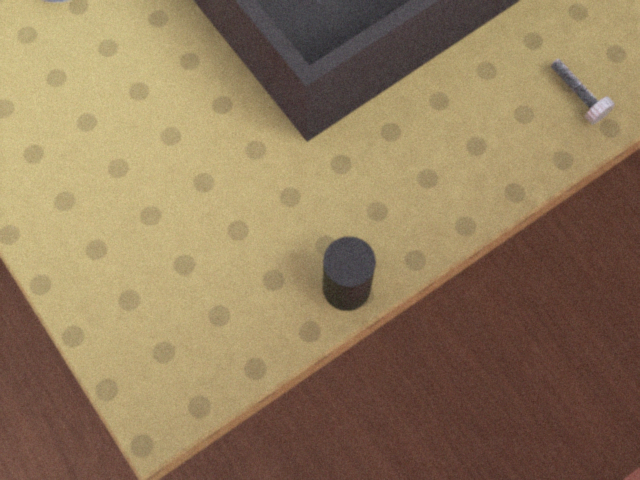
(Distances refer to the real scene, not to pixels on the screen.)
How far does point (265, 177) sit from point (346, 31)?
0.117 metres

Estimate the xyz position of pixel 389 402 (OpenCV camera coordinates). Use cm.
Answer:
(10.0, 23.3, 138.6)

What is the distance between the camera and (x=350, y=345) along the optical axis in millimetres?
600

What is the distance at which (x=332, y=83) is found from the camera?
571mm

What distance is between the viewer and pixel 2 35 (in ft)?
2.122

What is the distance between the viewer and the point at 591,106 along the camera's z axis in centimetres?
61.8

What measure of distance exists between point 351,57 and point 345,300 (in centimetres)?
14.1

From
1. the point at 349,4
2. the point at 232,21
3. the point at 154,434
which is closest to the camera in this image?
the point at 154,434

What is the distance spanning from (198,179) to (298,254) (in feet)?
0.266

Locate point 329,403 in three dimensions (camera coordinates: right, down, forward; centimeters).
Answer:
(1.4, 23.5, 138.6)

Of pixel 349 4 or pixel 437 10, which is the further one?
pixel 349 4

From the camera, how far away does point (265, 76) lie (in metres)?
0.613

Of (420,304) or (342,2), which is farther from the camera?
(420,304)

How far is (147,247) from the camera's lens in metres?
0.597

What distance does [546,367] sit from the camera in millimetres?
1404

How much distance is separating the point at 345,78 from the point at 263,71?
6.1cm

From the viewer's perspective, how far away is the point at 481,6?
2.038 feet
